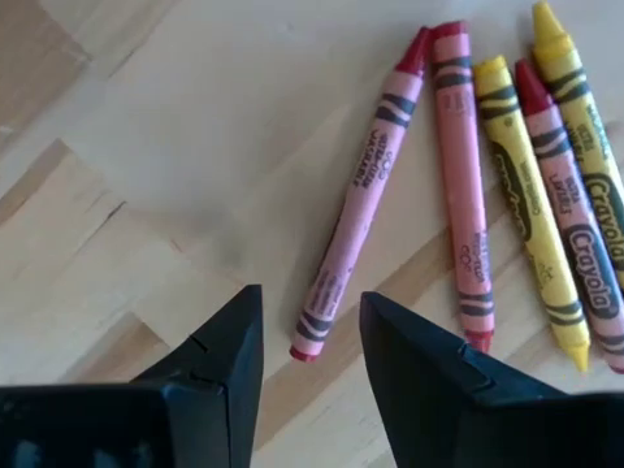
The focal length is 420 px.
Is the point at x=547, y=359 nearer to the point the photo was taken from than the point at x=135, y=65?
Options: No | Yes
No
In this picture, how far from the camera is the point at x=432, y=94?
Options: 6.2 cm | 11.1 cm
11.1 cm
Let me know the depth of the point at x=230, y=246.
Options: 20.5 cm | 11.6 cm
11.6 cm
